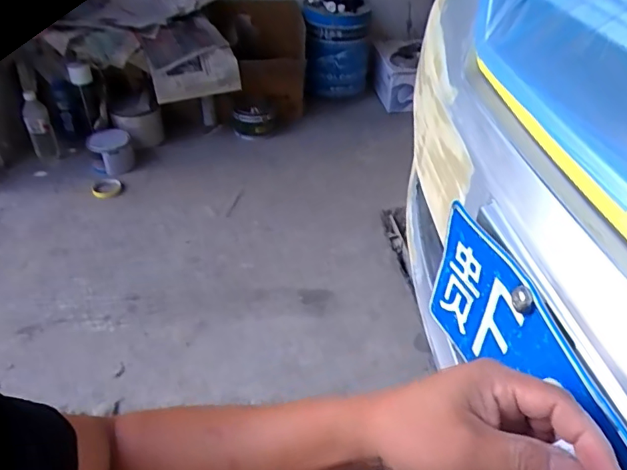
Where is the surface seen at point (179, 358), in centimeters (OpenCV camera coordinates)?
(-28.8, 26.3, 107.5)

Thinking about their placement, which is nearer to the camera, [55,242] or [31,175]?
[55,242]

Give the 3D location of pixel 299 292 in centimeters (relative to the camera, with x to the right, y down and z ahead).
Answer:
(-3.5, 13.9, 121.2)

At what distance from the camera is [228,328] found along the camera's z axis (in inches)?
44.75

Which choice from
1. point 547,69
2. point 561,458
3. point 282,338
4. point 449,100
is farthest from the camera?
point 282,338

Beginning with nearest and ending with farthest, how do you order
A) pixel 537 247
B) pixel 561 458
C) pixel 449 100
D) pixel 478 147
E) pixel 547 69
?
1. pixel 561 458
2. pixel 537 247
3. pixel 547 69
4. pixel 478 147
5. pixel 449 100

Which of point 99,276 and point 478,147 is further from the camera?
point 99,276

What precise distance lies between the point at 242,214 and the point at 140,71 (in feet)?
1.650

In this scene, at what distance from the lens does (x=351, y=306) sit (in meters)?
1.158

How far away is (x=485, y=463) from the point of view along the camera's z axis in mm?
254

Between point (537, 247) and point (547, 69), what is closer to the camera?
point (537, 247)

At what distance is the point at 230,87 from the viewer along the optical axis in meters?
1.463

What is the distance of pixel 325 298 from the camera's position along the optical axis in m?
1.188

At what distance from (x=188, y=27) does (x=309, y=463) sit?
1.309 metres

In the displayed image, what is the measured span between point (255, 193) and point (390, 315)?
0.566 m

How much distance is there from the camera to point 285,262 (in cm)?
126.3

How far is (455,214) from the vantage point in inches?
16.67

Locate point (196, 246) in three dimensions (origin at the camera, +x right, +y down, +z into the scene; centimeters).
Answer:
(-29.7, 3.0, 127.6)

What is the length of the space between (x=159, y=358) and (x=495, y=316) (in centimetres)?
85.5

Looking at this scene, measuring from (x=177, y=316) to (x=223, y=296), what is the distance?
0.117 m

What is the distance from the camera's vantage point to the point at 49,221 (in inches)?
55.45

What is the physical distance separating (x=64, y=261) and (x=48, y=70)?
2.159 ft

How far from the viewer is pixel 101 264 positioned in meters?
1.251
